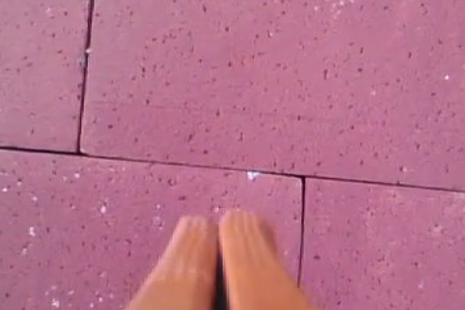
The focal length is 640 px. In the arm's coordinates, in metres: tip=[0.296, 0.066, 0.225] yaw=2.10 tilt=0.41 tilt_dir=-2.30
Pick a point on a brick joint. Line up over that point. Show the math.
Brick joint: pixel (301, 212)
Where the gripper would land: (268, 171)
Error right in the picture ≈ 0.017 m
Error up in the picture ≈ -0.019 m
Picture right, in the arm's axes = (cos(yaw), sin(yaw)) = (cos(2.10), sin(2.10)) = (-0.505, 0.863)
Picture up, in the arm's axes = (-sin(yaw), cos(yaw)) = (-0.863, -0.505)
Move = error right · picture right + error up · picture up = 0.017 · (-0.505, 0.863) + (-0.019) · (-0.863, -0.505) = (0.008, 0.024) m
New position = tip + move = (0.296, 0.066) + (0.008, 0.024) = (0.304, 0.090) m
Length of the move = √(0.008² + 0.024²) = 0.025 m
Lined up before moving (within 0.02 m)? 0.025 ≥ 0.02, so no
